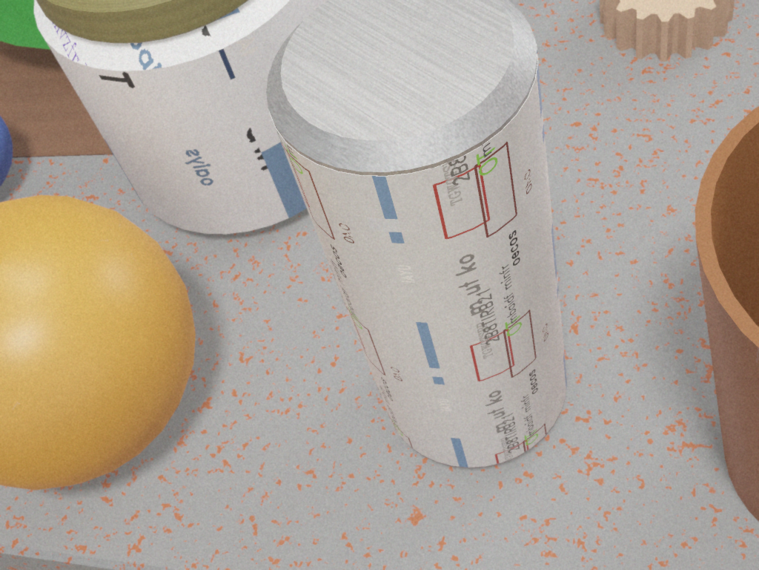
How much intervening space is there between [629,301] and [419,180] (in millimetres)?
144

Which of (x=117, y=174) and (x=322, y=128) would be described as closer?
(x=322, y=128)

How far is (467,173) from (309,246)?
163 millimetres

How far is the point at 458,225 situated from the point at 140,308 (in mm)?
108

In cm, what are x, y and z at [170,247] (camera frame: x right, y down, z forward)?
(-7.2, -1.3, 36.0)

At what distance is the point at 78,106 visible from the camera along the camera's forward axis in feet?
1.347

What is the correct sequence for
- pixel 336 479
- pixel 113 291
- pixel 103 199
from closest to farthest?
pixel 113 291
pixel 336 479
pixel 103 199

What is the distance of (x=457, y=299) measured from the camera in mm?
220

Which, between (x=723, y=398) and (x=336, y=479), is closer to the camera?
(x=723, y=398)

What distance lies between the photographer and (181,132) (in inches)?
12.20

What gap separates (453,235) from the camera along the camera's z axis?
0.666 ft

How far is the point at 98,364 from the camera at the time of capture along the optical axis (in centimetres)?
26.4

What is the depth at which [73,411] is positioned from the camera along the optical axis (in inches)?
10.38

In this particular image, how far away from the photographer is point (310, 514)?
0.294 m

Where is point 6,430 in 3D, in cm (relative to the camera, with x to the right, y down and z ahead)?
(-9.4, 3.6, 26.2)

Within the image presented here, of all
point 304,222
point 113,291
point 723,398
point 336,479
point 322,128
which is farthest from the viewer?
point 304,222

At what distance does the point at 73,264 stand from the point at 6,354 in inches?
1.11

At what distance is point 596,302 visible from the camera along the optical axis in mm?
315

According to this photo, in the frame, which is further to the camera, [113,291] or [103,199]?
[103,199]

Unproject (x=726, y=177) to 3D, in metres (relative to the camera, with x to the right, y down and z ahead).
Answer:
(0.072, -0.022, 0.215)

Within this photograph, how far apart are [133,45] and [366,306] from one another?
11.2 centimetres

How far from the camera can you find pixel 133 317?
271mm

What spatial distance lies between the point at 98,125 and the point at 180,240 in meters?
0.051
